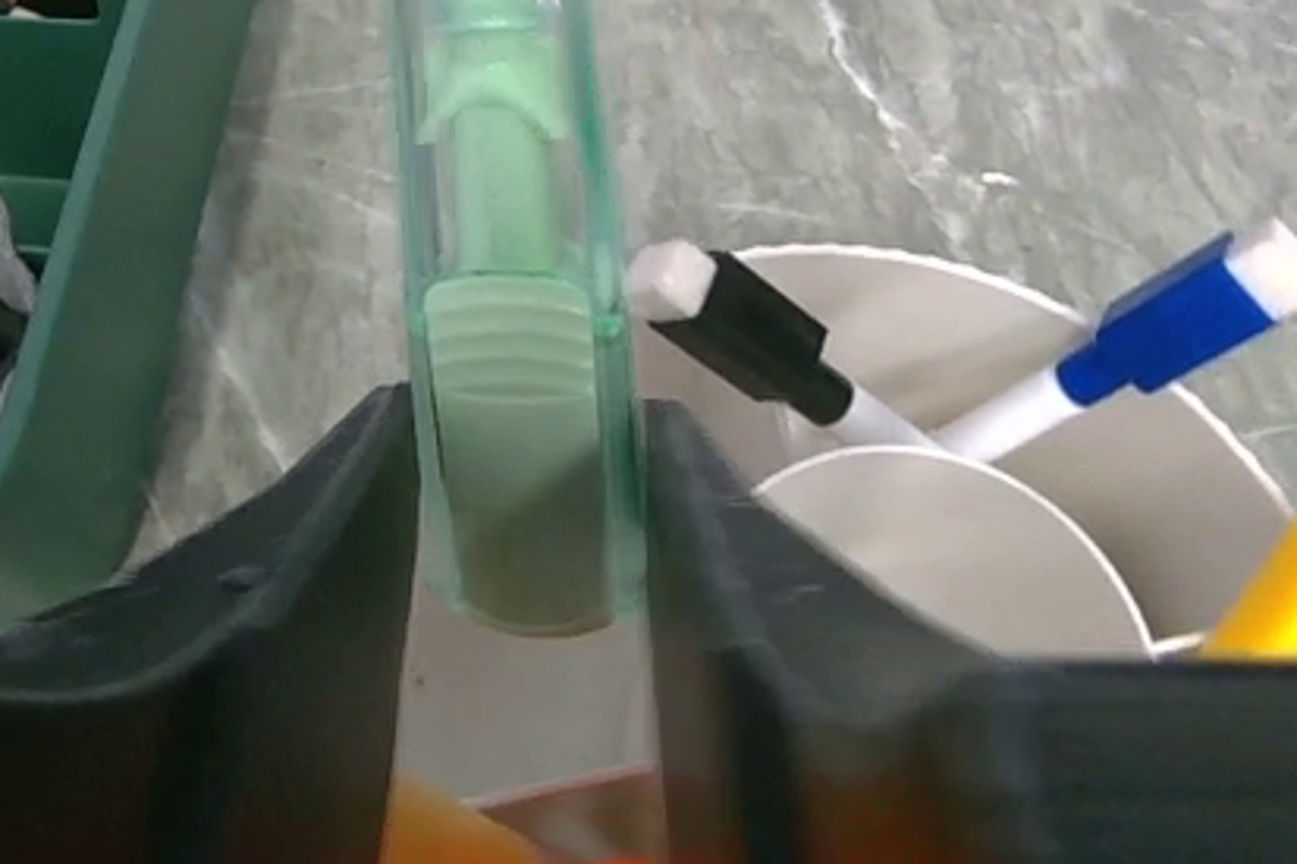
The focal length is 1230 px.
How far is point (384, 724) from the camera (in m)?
0.117
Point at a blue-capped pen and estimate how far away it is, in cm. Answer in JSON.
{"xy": [1238, 284], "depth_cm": 17.2}
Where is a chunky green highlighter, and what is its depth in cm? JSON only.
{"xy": [507, 174], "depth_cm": 13.6}
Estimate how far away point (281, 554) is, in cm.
9.3
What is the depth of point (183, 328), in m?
0.298
